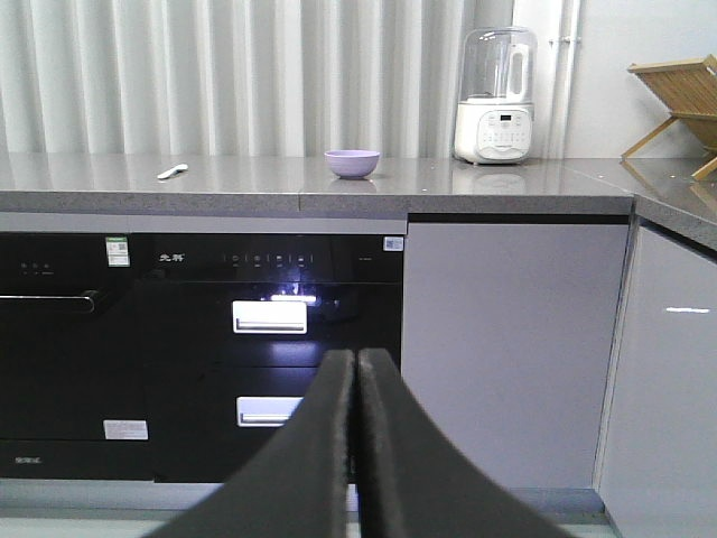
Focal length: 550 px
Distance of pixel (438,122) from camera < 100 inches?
yes
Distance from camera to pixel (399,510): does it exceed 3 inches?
no
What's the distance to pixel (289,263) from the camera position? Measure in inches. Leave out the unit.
46.5
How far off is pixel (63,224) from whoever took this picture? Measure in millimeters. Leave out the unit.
1165
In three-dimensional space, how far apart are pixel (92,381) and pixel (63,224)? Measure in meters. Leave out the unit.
0.366
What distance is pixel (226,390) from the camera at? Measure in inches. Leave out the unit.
50.0
